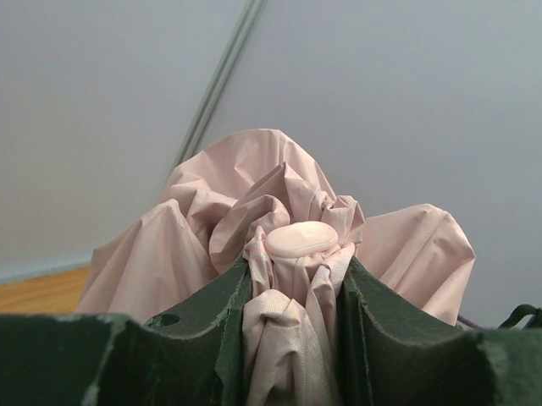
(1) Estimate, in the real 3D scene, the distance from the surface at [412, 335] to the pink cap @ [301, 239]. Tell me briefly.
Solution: The 3D distance between the surface at [412, 335] and the pink cap @ [301, 239] comes to 5.9 cm.
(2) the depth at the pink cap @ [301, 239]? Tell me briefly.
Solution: The pink cap @ [301, 239] appears at a camera distance of 12.0 cm.
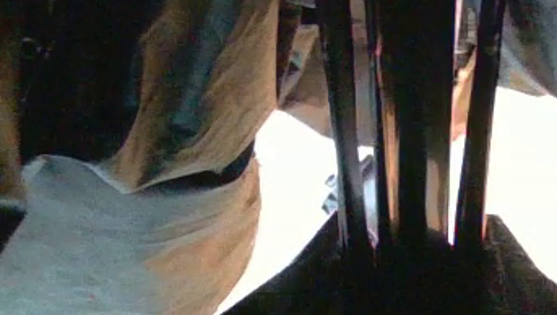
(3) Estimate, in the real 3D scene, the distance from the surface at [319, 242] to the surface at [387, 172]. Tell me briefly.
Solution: The 3D distance between the surface at [319, 242] and the surface at [387, 172] comes to 1.9 cm.
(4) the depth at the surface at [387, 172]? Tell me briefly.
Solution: The surface at [387, 172] appears at a camera distance of 11.0 cm.
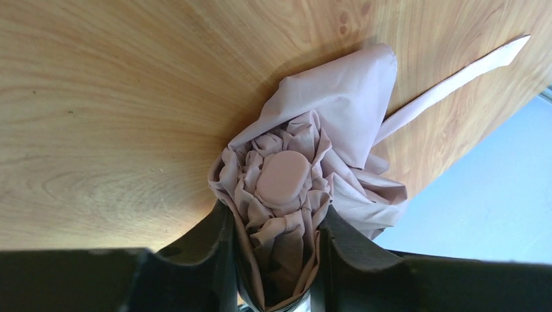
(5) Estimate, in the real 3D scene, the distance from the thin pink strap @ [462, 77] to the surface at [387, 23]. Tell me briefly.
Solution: The 3D distance between the thin pink strap @ [462, 77] and the surface at [387, 23] comes to 15.1 cm.
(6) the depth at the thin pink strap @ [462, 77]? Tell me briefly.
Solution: The thin pink strap @ [462, 77] appears at a camera distance of 23.4 cm.
